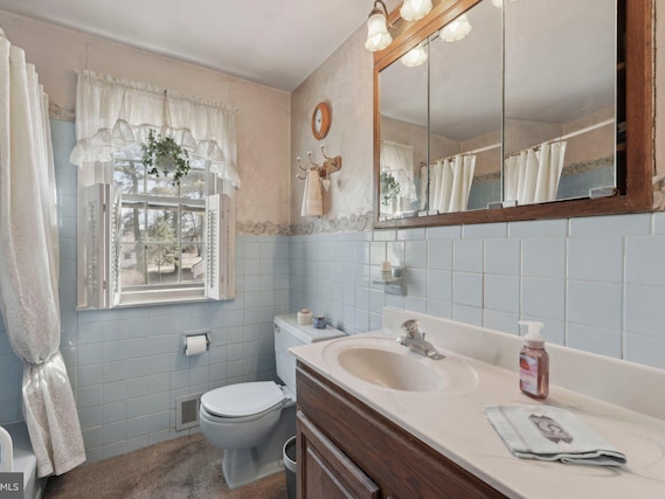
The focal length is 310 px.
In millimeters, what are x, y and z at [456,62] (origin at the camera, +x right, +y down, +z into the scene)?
(456, -696, 1170)

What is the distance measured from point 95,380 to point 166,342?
0.40m

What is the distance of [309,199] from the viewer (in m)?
1.82

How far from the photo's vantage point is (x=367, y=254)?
156cm

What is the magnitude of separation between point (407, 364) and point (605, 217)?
0.71m

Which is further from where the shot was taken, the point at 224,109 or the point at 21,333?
the point at 224,109

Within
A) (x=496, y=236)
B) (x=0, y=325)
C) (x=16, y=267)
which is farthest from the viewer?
(x=0, y=325)

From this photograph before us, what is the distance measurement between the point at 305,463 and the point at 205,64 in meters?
2.25

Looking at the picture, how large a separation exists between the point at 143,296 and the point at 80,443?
2.62ft

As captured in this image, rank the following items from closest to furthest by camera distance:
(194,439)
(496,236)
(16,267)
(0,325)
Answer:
(496,236)
(16,267)
(0,325)
(194,439)

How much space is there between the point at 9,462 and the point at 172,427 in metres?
1.06

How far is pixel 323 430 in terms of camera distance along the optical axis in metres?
0.97

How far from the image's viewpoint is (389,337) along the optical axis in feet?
4.32

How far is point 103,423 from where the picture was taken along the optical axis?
1686mm

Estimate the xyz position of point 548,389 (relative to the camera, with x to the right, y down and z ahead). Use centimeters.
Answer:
(56, 36, 83)

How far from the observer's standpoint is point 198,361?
1970 mm

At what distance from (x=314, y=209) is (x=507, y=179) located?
1050 mm

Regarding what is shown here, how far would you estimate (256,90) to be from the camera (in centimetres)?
218

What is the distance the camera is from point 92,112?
1.64 meters

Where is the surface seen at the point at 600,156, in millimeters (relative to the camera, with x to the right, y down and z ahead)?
(672, -236, 814)

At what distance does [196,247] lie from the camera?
2.10m
